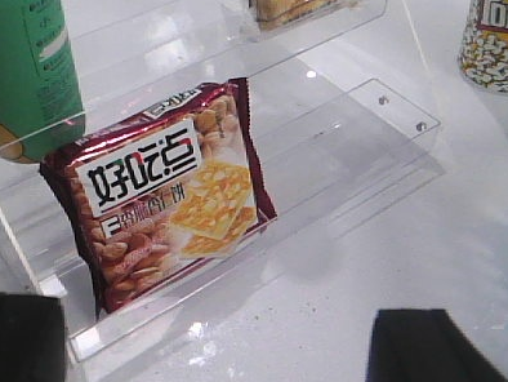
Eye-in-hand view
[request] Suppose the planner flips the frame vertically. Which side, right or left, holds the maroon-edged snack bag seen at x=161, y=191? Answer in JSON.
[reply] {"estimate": "left"}
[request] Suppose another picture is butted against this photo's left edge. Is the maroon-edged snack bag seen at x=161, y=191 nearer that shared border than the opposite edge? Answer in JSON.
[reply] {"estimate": "yes"}
